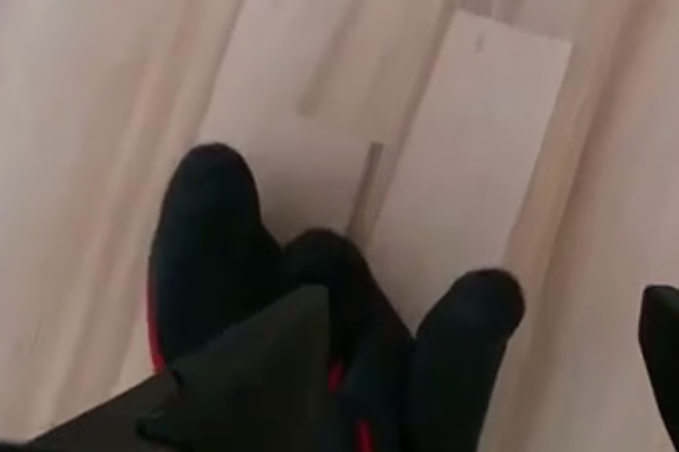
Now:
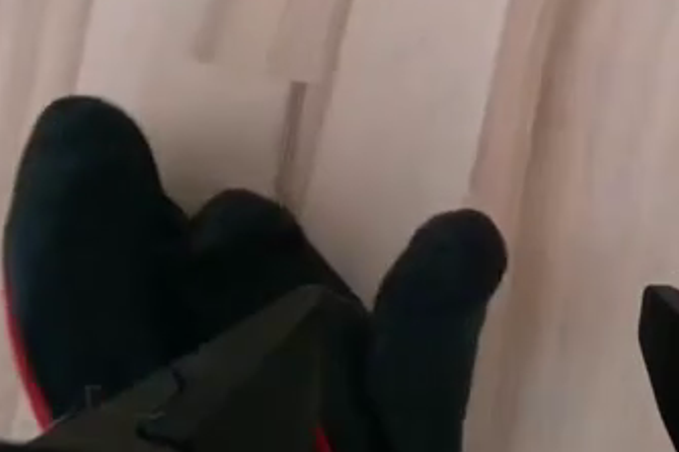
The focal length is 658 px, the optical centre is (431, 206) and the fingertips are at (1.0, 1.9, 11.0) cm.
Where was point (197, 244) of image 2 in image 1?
[287, 271]
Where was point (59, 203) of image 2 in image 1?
[195, 230]
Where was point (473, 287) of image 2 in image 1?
[495, 331]
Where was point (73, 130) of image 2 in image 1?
[205, 173]
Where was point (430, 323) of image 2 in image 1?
[459, 356]
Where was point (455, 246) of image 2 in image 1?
[482, 297]
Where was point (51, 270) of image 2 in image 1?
[182, 281]
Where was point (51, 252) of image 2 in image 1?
[182, 268]
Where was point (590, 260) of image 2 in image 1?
[603, 318]
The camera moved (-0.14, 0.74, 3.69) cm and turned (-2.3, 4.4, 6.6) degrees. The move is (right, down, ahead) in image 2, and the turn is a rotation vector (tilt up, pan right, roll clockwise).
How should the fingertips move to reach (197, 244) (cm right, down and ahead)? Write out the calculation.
Same point in image 1: (287, 271)
Lens distortion: small
Without the rotation = (287, 271) rotated by (2.3, -4.4, -6.6) degrees = (241, 265)
Disparity in x = 241 − 197 = 44 px
Pixels from centre = 241 − 431 = -190 px
Depth = (focal length × move right − pixels from centre × move ahead) / disparity = (658 × (-0.14) − (-190) × 3.69) / 44 = (-92.12 − (-701.1)) / 44 = 608.98 / 44 = 13.8 cm
Right of the camera = (x − centre x) × depth / focal length = (197 − 431) × 13.8 / 658 = -4.9 cm
Down from the camera = (y − centre y) × depth / focal length = (244 − 206) × 13.8 / 658 = 0.8 cm
Offset = (right, down, depth) − fingertips = (-4.9, 0.8, 13.8) − (1.0, 1.9, 11.0) = (-5.9, -1.1, 2.8) cm
Would the fingertips close on that exact spot? no
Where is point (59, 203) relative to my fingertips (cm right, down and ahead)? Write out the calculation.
Same point in image 1: (195, 230)
Lens distortion: small
Without the rotation = (195, 230) rotated by (2.3, -4.4, -6.6) degrees = (140, 235)
Disparity in x = 140 − 59 = 81 px
Pixels from centre = 140 − 431 = -291 px
Depth = (focal length × move right − pixels from centre × move ahead) / disparity = (658 × (-0.14) − (-291) × 3.69) / 81 = (-92.12 − (-1073.79)) / 81 = 981.67 / 81 = 12.1 cm
Right of the camera = (x − centre x) × depth / focal length = (59 − 431) × 12.1 / 658 = -6.8 cm
Down from the camera = (y − centre y) × depth / focal length = (203 − 206) × 12.1 / 658 = -0.1 cm
Offset = (right, down, depth) − fingertips = (-6.8, -0.1, 12.1) − (1.0, 1.9, 11.0) = (-7.8, -2.0, 1.1) cm
Would the fingertips close on that exact spot? no
